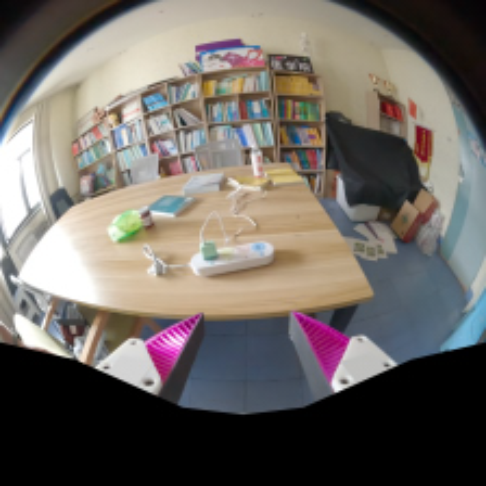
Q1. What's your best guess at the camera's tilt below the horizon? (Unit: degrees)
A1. 38

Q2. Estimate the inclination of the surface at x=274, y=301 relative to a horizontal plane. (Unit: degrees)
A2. 0

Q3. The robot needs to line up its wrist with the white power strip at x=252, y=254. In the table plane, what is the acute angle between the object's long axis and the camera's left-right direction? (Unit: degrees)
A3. 8

